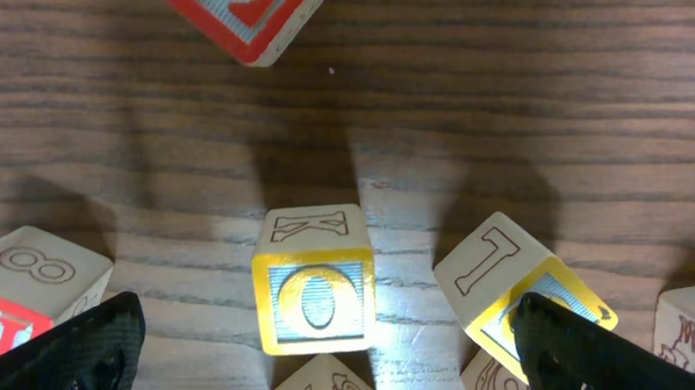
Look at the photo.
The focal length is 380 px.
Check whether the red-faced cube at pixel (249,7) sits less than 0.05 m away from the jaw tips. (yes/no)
no
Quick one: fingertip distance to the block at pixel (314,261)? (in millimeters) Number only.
16
